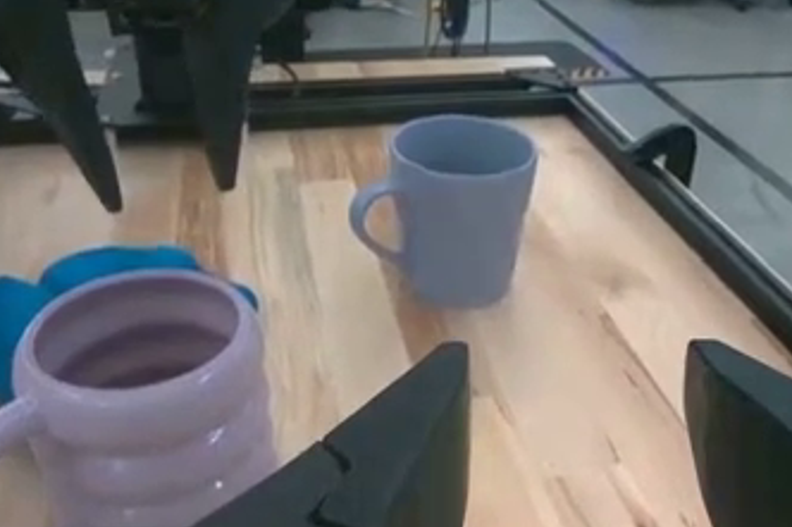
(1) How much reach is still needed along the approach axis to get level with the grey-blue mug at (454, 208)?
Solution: About 32 centimetres
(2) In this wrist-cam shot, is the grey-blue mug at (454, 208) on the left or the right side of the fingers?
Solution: Left
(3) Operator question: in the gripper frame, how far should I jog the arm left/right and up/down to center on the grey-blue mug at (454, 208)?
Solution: Left 4 centimetres, down 9 centimetres
